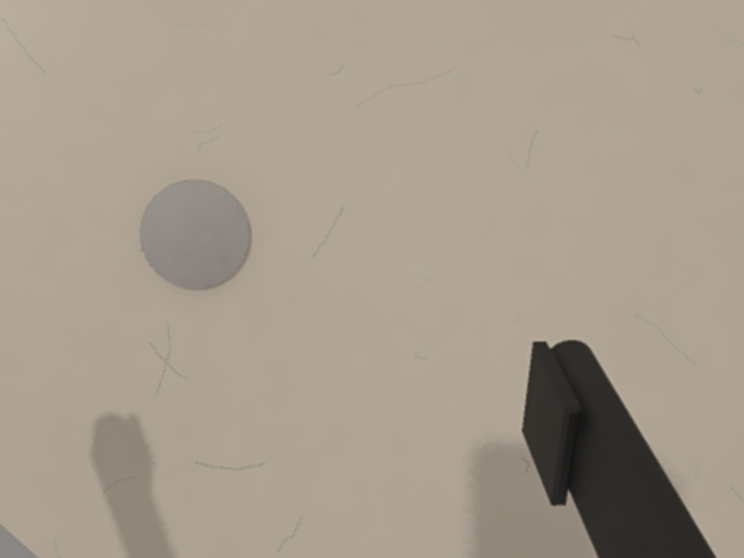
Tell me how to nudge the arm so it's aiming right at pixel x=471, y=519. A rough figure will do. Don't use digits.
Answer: right fifty-seven millimetres and down eighty-four millimetres
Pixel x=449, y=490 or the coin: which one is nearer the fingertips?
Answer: the coin
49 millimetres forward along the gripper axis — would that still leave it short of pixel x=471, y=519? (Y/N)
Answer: Y
